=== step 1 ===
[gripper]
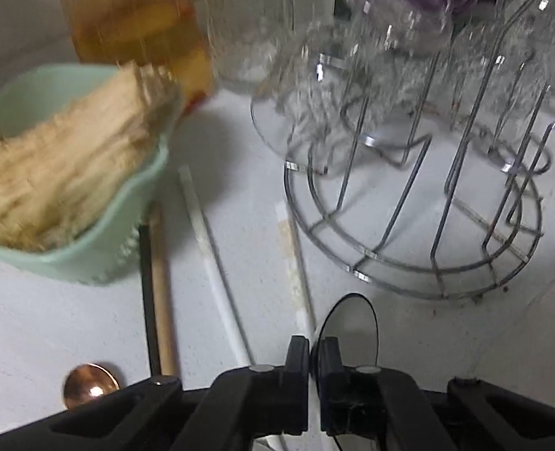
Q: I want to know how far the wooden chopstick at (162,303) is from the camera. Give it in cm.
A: 22.8 centimetres.
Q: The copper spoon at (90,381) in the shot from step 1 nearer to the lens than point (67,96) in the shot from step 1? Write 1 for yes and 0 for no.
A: 1
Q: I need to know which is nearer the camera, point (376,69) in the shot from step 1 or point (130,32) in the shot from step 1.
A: Point (376,69) in the shot from step 1.
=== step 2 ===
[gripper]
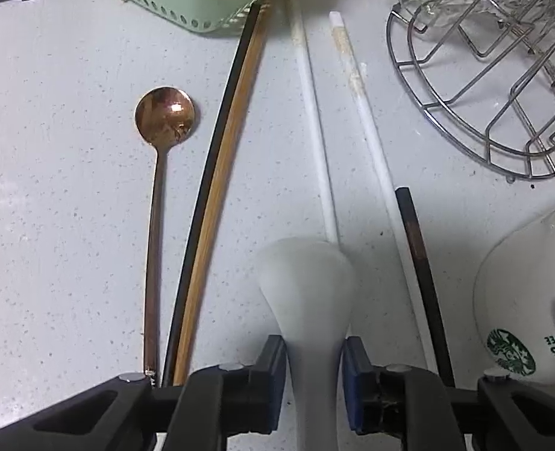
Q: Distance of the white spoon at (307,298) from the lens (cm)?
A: 17.0 centimetres.
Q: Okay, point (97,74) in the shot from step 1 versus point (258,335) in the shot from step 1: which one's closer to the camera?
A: Point (258,335) in the shot from step 1.
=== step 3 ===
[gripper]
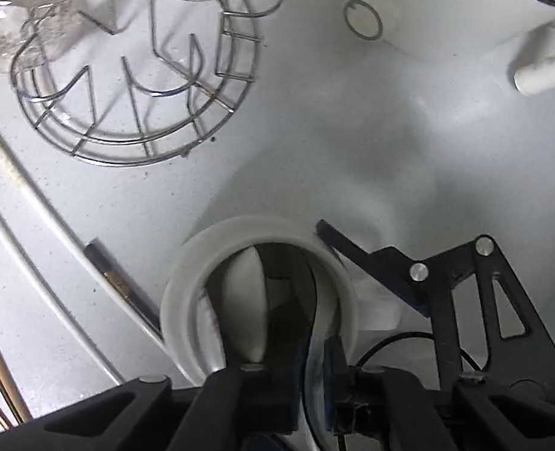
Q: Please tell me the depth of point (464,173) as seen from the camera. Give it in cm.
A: 34.0 centimetres.
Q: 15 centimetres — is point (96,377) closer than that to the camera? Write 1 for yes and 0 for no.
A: 0
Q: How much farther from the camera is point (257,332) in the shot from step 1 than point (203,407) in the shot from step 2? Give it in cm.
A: 14.0 centimetres.
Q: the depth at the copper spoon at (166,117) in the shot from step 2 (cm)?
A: 21.2 centimetres.
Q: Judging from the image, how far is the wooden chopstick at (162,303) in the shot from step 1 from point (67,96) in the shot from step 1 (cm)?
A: 15.5 centimetres.
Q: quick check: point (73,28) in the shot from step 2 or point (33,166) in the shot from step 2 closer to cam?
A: Point (33,166) in the shot from step 2.
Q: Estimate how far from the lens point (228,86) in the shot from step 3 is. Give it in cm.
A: 29.8 centimetres.
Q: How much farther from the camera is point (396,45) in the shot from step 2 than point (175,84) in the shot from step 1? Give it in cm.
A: 5.0 centimetres.
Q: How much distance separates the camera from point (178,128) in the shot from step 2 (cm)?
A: 21.5 centimetres.
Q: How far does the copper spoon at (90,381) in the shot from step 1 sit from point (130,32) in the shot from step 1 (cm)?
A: 20.2 centimetres.
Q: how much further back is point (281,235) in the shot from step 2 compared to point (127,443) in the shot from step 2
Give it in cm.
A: 14.2 centimetres.
